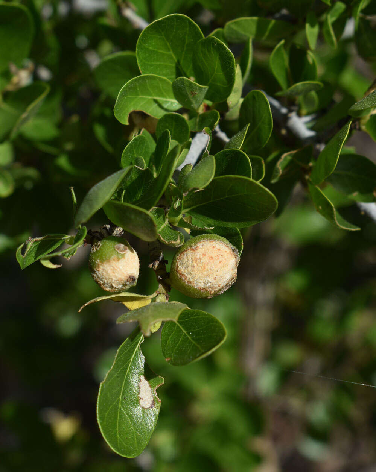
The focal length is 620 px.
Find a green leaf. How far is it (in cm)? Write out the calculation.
Pixel: (129, 399)
Endpoints: (125, 456), (135, 330)
Apparent span = √((135 − 125)² + (456 − 330)²) = 126 px
True span ≈ 4.1 cm
Distance = focal length × true span ÷ apparent span = 620 × 4.1 ÷ 126 = 20.2 cm
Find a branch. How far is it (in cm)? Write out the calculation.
Pixel: (159, 268)
Endpoints: (153, 241), (167, 300)
Apparent span = √((167 − 153)² + (300 − 241)²) = 61 px
True span ≈ 2.0 cm
Distance = focal length × true span ÷ apparent span = 620 × 2.0 ÷ 61 = 20.3 cm
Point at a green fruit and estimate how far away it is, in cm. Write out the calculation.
Pixel: (204, 266)
Endpoints: (171, 285), (235, 248)
Apparent span = √((235 − 171)² + (285 − 248)²) = 74 px
True span ≈ 2.3 cm
Distance = focal length × true span ÷ apparent span = 620 × 2.3 ÷ 74 = 19.3 cm
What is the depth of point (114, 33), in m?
0.286
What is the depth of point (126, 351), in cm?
20.2
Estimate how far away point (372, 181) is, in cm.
23.1
